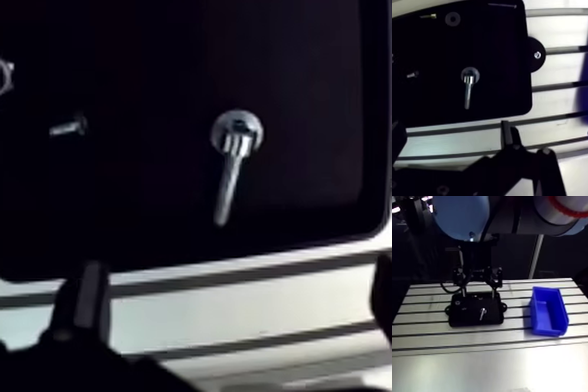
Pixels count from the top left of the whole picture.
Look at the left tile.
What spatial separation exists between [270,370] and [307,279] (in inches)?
2.76

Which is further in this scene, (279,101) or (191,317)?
(191,317)

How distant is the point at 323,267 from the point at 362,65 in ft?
0.37

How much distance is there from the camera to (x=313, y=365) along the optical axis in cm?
32.8

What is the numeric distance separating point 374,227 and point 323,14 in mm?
106

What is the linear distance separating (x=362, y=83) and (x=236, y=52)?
0.06 meters

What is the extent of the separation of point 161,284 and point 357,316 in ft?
0.39

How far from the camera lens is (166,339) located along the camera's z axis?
0.31 metres

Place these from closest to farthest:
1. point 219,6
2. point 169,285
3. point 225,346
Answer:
point 219,6, point 169,285, point 225,346

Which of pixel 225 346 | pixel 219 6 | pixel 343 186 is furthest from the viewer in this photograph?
pixel 225 346

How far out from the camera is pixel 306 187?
10.43 inches

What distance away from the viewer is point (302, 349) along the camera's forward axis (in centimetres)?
32.3

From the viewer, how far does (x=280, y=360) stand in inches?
12.77

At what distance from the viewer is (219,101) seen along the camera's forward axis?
24.4cm

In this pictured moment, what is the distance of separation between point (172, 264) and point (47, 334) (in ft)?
0.47

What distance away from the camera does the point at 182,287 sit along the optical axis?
0.967ft

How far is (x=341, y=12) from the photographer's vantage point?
230 millimetres

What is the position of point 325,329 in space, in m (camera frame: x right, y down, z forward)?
(0.078, 0.079, 0.318)

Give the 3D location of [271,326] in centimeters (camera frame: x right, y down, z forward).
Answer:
(4.4, 7.4, 30.9)

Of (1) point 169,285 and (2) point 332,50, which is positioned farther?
(1) point 169,285

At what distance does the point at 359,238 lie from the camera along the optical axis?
0.27 meters

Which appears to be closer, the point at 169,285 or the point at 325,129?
the point at 325,129

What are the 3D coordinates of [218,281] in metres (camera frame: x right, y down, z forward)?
(0.012, 0.046, 0.296)
